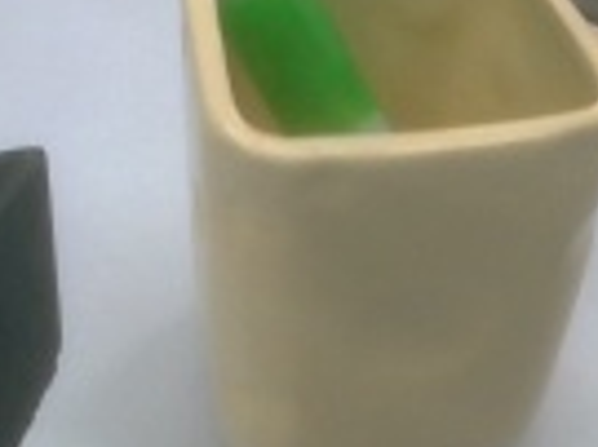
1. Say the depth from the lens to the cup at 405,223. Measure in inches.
Approx. 7.1 inches
